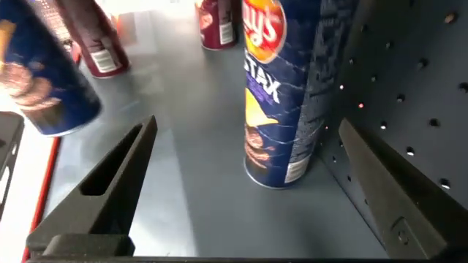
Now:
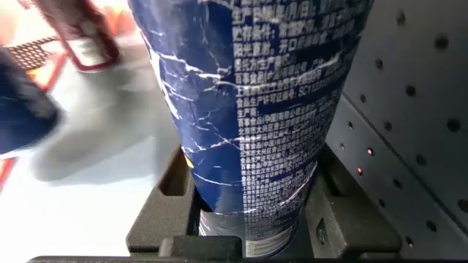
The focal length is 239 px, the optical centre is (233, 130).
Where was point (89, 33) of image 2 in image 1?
[107, 46]
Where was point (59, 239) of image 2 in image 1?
hidden
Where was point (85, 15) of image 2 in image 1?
[105, 32]
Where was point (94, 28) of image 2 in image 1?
[110, 41]
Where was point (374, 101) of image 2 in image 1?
hidden
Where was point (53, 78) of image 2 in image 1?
hidden
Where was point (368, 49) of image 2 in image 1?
hidden
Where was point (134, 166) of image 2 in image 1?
[158, 149]
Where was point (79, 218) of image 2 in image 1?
hidden
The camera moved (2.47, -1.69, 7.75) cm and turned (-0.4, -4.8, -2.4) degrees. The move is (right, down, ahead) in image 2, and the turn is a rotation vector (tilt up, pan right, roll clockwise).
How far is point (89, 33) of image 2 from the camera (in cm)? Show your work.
Same point in image 1: (107, 46)
Lens distortion: small
Without the rotation = (107, 46) rotated by (0.4, 4.8, 2.4) degrees = (135, 43)
Parallax in x = 135 − 89 = 46 px
Pixels from centre = 135 − 233 = -98 px
Depth = (focal length × move right − pixels from centre × move ahead) / parallax = (239 × 2.47 − (-98) × 7.75) / 46 = (590.33 − (-759.5)) / 46 = 1349.83 / 46 = 29.3 cm
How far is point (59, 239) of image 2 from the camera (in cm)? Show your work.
Same point in image 1: hidden, so can't triangulate
Estimated depth ≈ 18.5 cm
